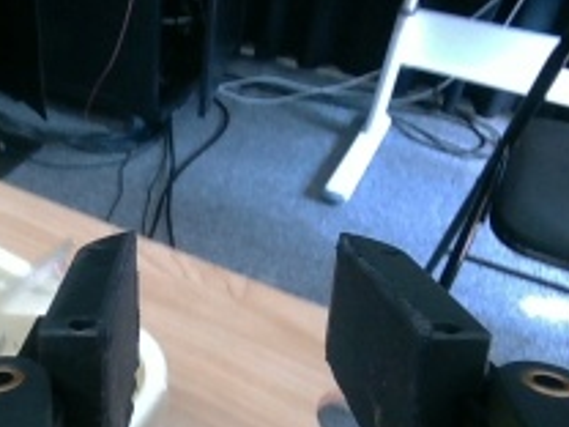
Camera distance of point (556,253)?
90.8 centimeters.
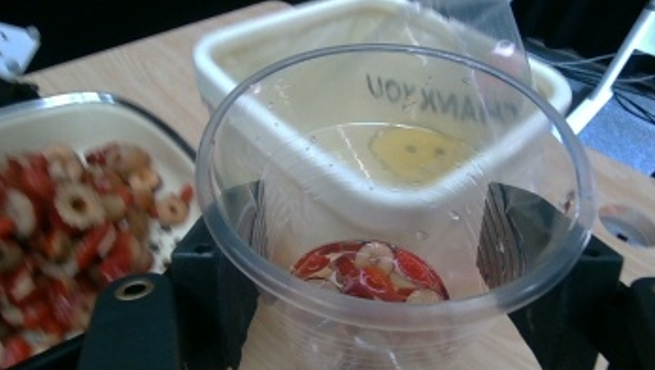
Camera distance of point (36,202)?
13.7 centimeters.
